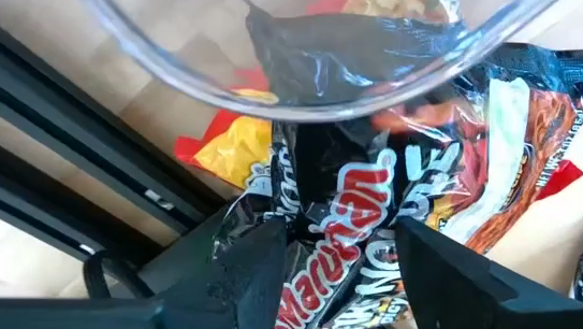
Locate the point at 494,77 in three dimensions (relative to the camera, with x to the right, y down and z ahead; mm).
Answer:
(63, -27, 104)

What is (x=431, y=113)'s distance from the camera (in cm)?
9.7

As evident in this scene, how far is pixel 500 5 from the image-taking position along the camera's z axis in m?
0.133

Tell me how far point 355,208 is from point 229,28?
0.283 feet

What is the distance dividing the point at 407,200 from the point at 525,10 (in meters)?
0.099

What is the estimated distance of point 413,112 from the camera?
0.097 metres

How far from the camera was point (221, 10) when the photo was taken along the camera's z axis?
13.3cm

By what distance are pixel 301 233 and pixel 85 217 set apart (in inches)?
5.04

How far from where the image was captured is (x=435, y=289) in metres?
0.077

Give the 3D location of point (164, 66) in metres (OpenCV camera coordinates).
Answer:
(-0.052, -0.040, 0.145)

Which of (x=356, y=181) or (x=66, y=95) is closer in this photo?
(x=356, y=181)

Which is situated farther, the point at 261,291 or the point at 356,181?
the point at 356,181

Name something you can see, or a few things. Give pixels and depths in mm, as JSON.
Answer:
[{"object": "dark Fire Noodle packet", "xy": [379, 218], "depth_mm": 101}]

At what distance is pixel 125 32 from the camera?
0.450ft

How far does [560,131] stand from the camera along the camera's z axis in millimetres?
116

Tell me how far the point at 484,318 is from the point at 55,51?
167 mm

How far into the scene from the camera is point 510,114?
10.6cm
